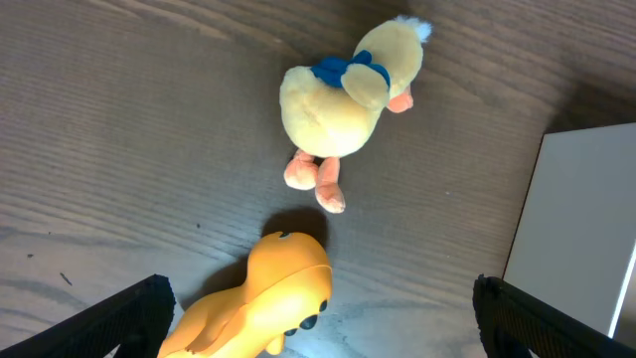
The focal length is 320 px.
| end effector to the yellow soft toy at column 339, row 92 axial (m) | 0.14 |
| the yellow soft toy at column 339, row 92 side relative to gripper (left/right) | right |
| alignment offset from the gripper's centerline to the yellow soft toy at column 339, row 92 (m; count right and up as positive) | 0.01, 0.03 |
